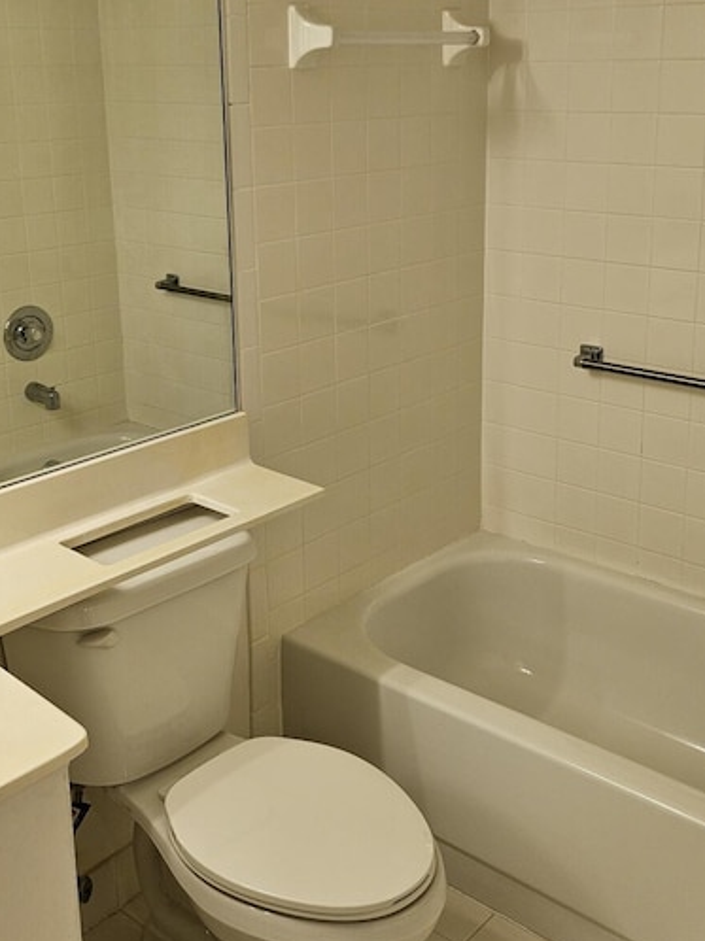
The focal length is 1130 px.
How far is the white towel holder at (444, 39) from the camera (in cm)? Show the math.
Opposite edges: (285, 37), (491, 37)
Actual size ≈ 38.4 cm
Size in pixels = 491 − 285 = 206 px
Distance = focal length × actual size / size in pixels = 1130 × 38.4 / 206 = 210.6 cm
